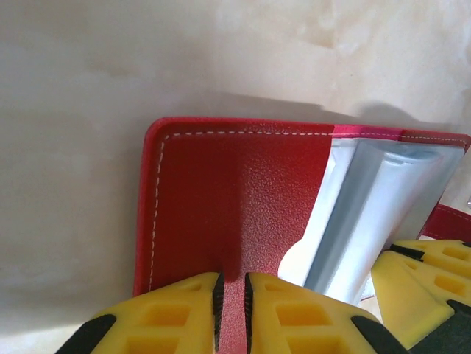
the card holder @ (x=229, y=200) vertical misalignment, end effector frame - 3 cm up
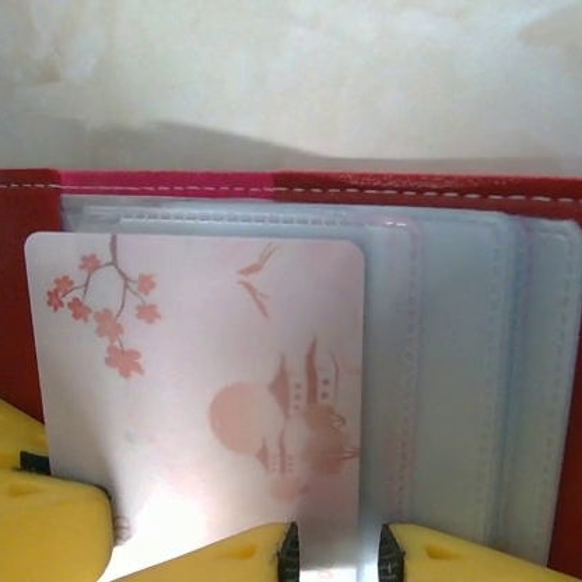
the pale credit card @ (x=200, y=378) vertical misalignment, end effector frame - 3 cm up
